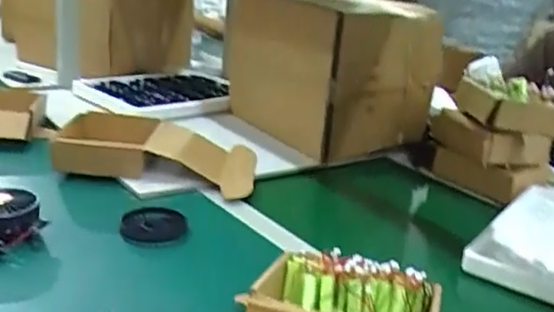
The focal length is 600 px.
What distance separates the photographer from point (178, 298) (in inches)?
32.18

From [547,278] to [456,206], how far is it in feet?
1.133

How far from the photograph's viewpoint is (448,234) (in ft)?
3.326

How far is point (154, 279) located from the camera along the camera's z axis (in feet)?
2.570

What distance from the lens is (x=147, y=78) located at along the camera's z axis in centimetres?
133.8

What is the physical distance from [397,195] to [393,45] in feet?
0.998

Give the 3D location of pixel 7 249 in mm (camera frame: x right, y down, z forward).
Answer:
(-303, 105, 692)

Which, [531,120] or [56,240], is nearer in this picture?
[56,240]

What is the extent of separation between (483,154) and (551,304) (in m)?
0.306

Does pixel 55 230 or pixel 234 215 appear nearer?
pixel 55 230

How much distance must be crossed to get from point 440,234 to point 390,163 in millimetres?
184

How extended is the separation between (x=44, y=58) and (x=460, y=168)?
1.112 meters

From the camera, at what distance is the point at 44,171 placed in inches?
36.22

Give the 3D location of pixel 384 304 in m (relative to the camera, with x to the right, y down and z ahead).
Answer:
(0.110, 0.152, 0.613)

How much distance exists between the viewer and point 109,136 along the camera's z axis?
3.242ft

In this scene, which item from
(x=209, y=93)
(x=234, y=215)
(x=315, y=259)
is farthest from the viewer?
(x=209, y=93)

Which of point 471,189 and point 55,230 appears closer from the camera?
point 55,230

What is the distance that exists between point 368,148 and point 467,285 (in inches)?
17.03

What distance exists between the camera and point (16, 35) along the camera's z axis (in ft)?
5.175

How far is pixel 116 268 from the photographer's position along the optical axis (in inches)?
30.18

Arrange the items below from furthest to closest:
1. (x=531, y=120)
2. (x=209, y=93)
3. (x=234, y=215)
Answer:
(x=209, y=93)
(x=531, y=120)
(x=234, y=215)

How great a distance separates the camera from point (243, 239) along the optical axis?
0.796 meters

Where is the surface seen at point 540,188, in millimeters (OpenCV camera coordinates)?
(451, 56, 1007)
